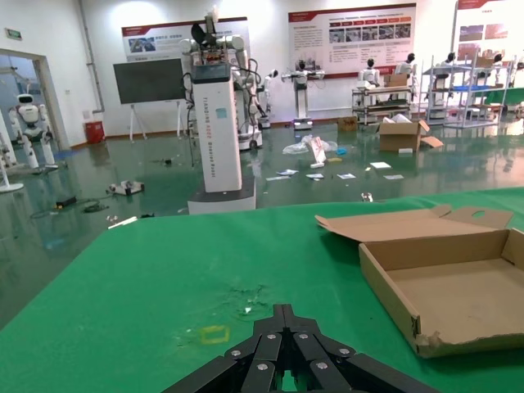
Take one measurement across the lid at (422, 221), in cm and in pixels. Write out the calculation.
True span ≈ 31.5 cm
Endpoints: (328, 229), (511, 214)
Span in pixels = √((511 − 328)² + (229 − 214)²) = 184 px
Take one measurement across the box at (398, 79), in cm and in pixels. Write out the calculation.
True span ≈ 37.0 cm
Endpoints: (384, 81), (407, 79)
Span in pixels = √((407 − 384)² + (81 − 79)²) = 23 px
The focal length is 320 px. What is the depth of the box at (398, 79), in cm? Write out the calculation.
Depth = focal length × true span / span in pixels = 320 × 37.0 / 23 = 514.8 cm
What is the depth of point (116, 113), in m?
6.333
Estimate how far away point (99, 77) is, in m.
6.161
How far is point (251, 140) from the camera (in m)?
4.777
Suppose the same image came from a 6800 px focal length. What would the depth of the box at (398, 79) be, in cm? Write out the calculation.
Depth = focal length × true span / span in pixels = 6800 × 37.0 / 23 = 10939.1 cm
